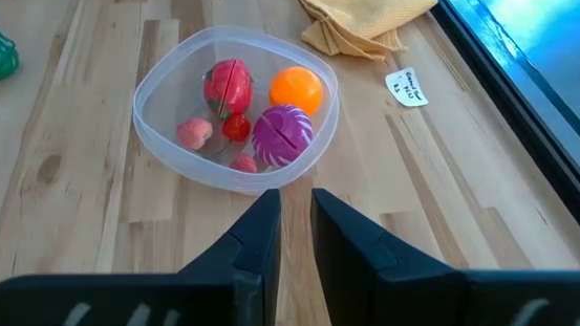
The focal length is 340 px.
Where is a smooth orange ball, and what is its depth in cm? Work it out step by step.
Pixel: (297, 88)
Edges: (272, 80), (322, 97)
Apparent span = √((322 − 272)² + (97 − 80)²) = 53 px
Physical span ≈ 5.2 cm
Distance from the camera = focal length × physical span / apparent span = 340 × 5.2 / 53 = 33.4 cm
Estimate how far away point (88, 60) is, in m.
0.392
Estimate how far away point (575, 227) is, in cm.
31.1
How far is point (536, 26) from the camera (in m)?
2.479
